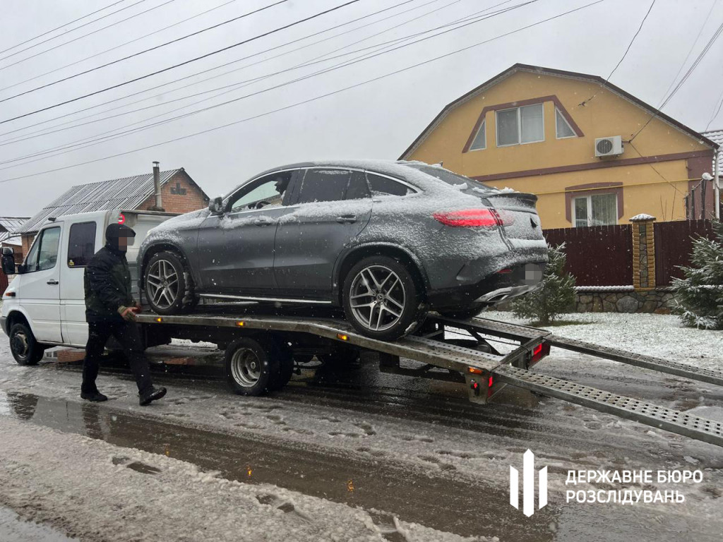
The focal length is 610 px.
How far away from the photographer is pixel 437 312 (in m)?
6.02

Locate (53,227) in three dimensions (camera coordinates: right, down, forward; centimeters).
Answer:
(-417, -59, 820)

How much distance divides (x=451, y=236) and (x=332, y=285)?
4.06ft

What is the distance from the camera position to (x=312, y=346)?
6.13 m

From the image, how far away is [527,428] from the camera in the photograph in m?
4.96

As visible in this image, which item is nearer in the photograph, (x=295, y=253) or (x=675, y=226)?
(x=295, y=253)

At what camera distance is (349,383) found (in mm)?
6875

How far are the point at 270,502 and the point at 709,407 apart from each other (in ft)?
14.1

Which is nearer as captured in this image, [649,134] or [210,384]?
[210,384]

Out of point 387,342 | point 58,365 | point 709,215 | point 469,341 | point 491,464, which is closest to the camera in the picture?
point 491,464

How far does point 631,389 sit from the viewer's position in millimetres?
6453

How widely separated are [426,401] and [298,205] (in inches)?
90.8

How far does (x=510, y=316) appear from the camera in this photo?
1285cm

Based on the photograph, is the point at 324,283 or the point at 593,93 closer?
the point at 324,283

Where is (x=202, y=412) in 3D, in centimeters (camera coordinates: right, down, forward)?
(-149, 133, 570)

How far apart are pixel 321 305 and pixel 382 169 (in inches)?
56.1

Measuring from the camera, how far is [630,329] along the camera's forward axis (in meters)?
10.2

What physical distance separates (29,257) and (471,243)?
666 centimetres

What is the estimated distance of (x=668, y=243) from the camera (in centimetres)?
1244

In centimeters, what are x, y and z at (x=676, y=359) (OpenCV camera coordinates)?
(405, 114, 780)

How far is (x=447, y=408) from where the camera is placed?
566cm

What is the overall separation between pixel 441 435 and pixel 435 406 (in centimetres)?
92

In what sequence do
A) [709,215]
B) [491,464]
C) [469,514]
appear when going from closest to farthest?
[469,514] < [491,464] < [709,215]
